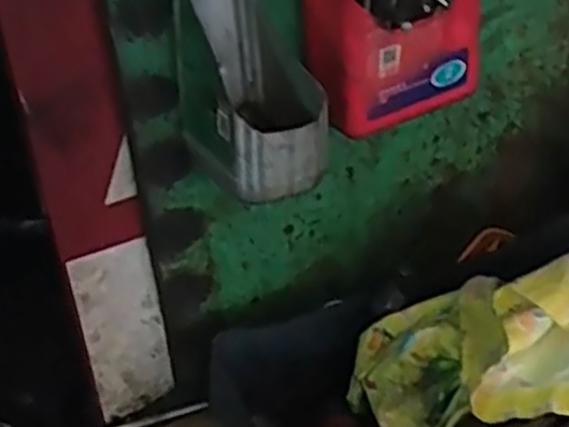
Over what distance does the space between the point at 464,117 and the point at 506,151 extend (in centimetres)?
6.5

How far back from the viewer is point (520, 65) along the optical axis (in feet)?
2.19

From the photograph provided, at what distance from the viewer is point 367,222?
2.109ft

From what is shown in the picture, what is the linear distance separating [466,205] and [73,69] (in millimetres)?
337

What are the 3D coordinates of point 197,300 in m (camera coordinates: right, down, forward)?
(-0.062, 0.062, 0.589)

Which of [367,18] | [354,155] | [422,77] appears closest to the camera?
[367,18]

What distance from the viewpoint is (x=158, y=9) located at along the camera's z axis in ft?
1.62

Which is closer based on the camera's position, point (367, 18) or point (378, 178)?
point (367, 18)

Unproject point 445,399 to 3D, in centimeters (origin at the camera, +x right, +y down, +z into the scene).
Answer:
(9.6, 11.1, 49.4)

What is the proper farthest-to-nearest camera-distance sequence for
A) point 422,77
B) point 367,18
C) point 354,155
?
point 354,155, point 422,77, point 367,18

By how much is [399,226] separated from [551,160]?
173mm

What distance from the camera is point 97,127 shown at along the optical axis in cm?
51.6

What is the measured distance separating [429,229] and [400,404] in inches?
8.03

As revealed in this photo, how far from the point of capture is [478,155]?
2.219 ft

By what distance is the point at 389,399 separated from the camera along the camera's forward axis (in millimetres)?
508

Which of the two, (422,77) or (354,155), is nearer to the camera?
(422,77)

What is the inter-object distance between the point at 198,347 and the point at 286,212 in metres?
0.12

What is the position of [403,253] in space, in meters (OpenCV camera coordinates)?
(0.098, 0.033, 0.673)

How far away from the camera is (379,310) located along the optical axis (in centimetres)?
56.5

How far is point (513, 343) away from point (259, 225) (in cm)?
21.8

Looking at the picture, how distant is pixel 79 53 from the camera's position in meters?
0.54

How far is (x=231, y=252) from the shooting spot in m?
0.58
